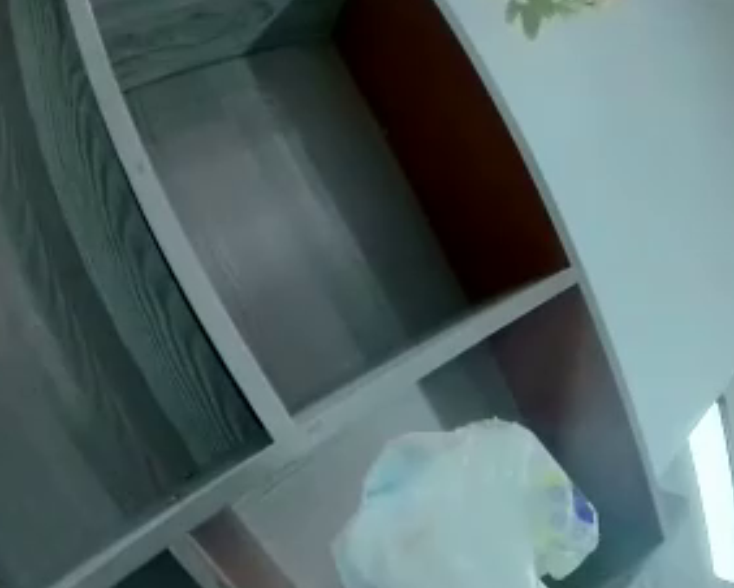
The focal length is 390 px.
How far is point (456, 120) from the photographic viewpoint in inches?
11.44

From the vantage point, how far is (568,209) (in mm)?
434

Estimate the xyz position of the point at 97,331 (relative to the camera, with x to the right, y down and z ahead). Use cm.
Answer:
(-19.4, 1.6, 26.9)

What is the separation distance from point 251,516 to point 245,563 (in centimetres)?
3.8

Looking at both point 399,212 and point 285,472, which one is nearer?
point 285,472

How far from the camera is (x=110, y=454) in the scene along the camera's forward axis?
0.824ft

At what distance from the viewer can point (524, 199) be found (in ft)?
0.866

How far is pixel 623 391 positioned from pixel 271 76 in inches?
15.54

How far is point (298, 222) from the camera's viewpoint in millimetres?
339

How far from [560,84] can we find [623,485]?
500 millimetres

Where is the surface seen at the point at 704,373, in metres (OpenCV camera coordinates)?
(0.542, 0.093, 0.489)

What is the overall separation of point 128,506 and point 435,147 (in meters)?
0.358

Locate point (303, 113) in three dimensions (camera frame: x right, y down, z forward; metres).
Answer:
(-0.058, -0.162, 0.363)

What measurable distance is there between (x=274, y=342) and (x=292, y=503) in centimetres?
12.7

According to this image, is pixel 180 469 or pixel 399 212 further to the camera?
pixel 399 212

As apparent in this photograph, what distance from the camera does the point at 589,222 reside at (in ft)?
1.456

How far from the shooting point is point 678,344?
473mm

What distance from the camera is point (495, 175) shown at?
0.279 meters

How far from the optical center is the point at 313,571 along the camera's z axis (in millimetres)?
264

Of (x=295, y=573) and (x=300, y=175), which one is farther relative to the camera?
(x=300, y=175)

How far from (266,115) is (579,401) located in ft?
1.173
